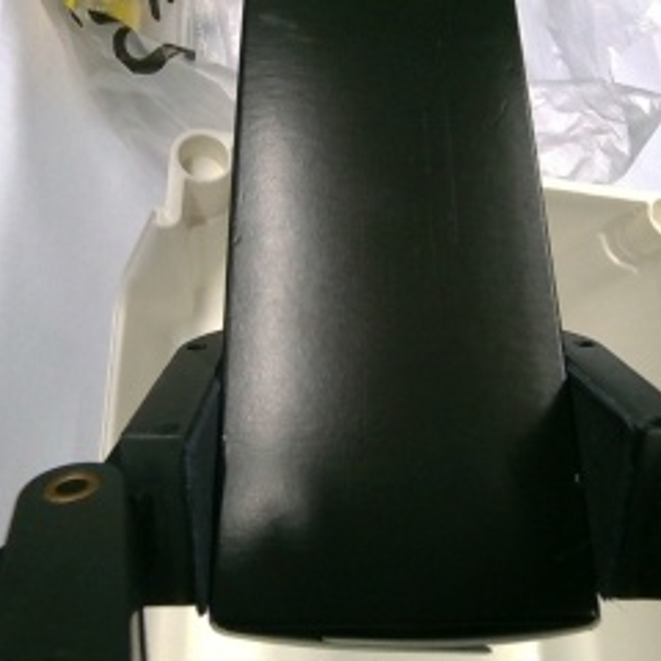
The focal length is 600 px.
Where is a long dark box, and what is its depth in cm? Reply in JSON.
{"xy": [403, 527], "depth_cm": 7.9}
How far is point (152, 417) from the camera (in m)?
0.074
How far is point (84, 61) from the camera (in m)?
0.223
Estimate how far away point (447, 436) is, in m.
0.083
